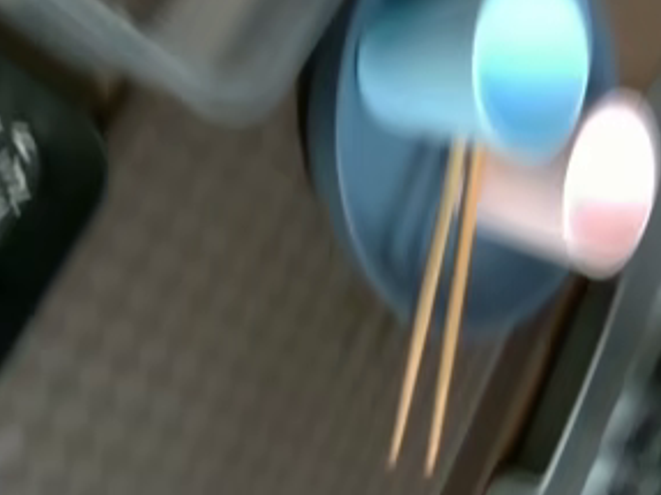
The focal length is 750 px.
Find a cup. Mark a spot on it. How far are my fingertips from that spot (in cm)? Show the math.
Where the fingertips would meet: pixel (327, 441), depth ≈ 9.5 cm
Cup: pixel (567, 208), depth ≈ 36.2 cm
Forward = object depth - fingertip depth = 36.2 - 9.5 = 26.7 cm
Right of the fingertips ≈ 11.3 cm
Down from the fingertips ≈ -1.8 cm
Straight-line distance = √(forward² + right² + down²) = √(26.7² + 11.3² + (-1.8)²) = 29.0 cm
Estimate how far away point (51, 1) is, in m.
0.21
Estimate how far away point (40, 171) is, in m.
0.27
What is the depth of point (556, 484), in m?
0.44
